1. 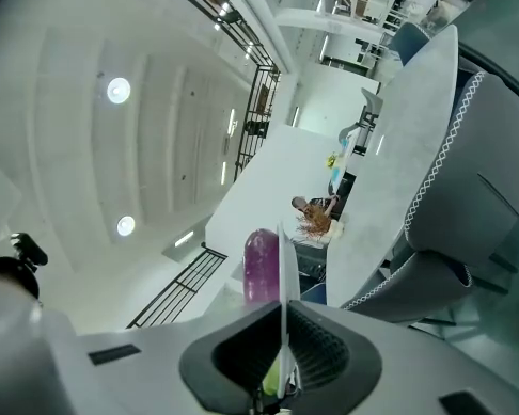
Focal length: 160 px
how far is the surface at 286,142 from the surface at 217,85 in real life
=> roughly 17.9 ft
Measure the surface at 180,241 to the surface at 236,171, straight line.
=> About 11.6 ft.
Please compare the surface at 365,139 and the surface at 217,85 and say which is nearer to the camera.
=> Going with the surface at 365,139.
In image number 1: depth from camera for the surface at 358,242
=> It's about 1.9 ft away.
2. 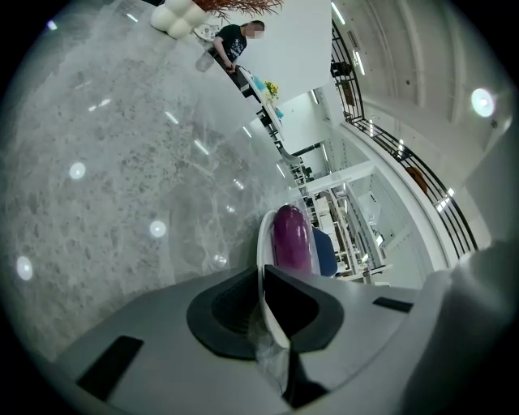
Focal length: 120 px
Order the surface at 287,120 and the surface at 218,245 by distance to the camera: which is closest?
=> The surface at 218,245 is nearer the lens.
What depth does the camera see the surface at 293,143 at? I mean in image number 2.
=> Somewhere near 17.9 ft.
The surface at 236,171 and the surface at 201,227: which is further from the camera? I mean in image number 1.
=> The surface at 201,227.
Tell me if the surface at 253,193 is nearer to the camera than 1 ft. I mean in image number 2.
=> yes
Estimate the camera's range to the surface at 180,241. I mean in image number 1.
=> Its depth is about 20.6 ft.
